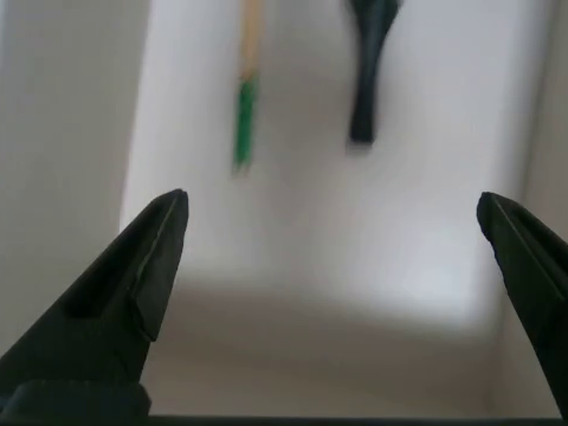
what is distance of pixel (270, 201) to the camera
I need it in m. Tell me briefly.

Its depth is about 0.338 m.

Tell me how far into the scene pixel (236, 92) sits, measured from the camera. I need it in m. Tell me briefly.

About 0.335 m.

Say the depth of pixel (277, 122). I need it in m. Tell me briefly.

Roughly 0.334 m.

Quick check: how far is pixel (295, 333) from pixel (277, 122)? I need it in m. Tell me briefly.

I'd say 0.185 m.

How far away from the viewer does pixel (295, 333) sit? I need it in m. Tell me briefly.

About 0.342 m from the camera.

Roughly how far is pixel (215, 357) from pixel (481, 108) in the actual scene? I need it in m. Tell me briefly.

Roughly 0.313 m.

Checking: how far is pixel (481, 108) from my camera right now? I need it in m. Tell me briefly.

0.314 m, roughly.

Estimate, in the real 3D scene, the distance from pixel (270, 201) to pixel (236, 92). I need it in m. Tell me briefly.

About 0.098 m.

